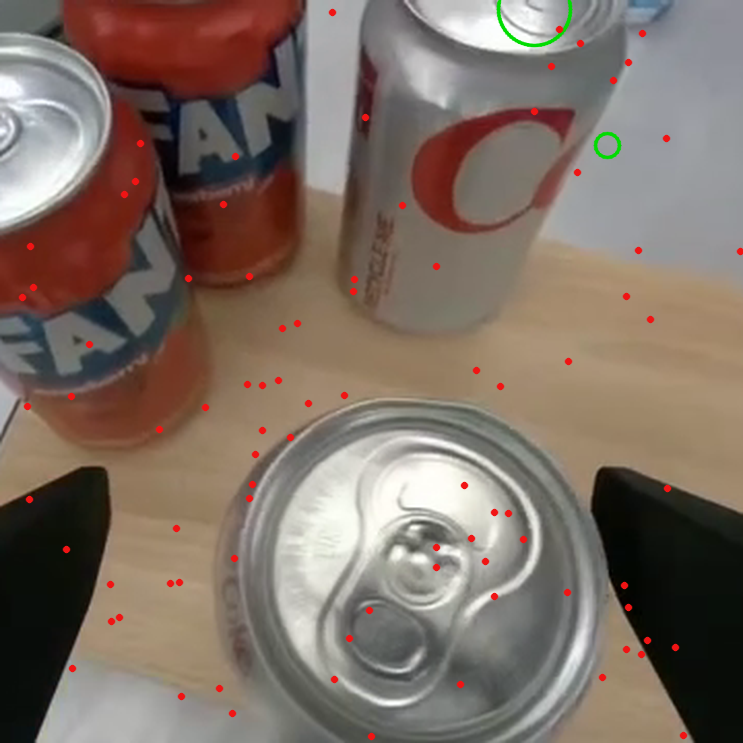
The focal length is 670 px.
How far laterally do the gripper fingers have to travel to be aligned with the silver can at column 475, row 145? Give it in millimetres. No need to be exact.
right by 35
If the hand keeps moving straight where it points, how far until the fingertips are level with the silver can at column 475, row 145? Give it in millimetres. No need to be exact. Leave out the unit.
71
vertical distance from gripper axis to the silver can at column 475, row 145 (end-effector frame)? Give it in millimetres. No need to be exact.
up by 53
